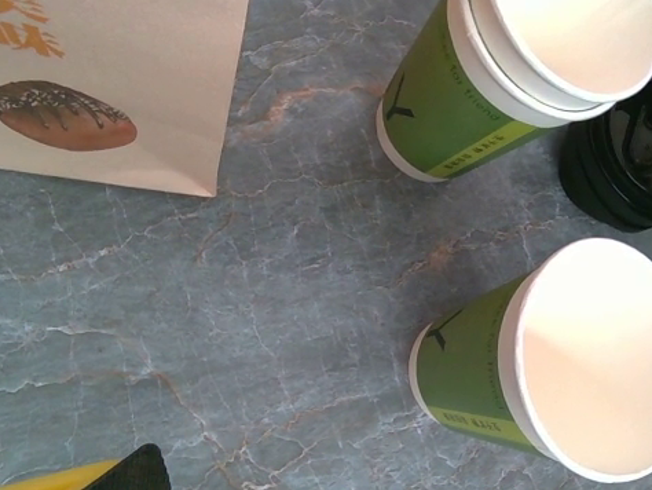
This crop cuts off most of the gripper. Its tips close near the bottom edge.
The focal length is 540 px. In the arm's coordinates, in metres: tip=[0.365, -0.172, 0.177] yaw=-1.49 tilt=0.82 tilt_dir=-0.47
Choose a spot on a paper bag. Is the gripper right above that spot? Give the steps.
Paper bag: at (99, 68)
Where the gripper would land: (235, 443)
Offset right in the picture ≈ -0.062 m
Offset up in the picture ≈ 0.110 m
Picture right, in the arm's axes = (cos(yaw), sin(yaw)) = (cos(-1.49), sin(-1.49)) = (0.081, -0.997)
Picture up, in the arm's axes = (-sin(yaw), cos(yaw)) = (0.997, 0.081)
Move = offset right · picture right + offset up · picture up = -0.062 · (0.081, -0.997) + 0.110 · (0.997, 0.081) = (0.105, 0.071) m
New position = tip + move = (0.365, -0.172) + (0.105, 0.071) = (0.470, -0.101) m
Distance to move = √(0.105² + 0.071²) = 0.127 m
Lined up (within 0.02 m)? 0.127 ≥ 0.02, so no
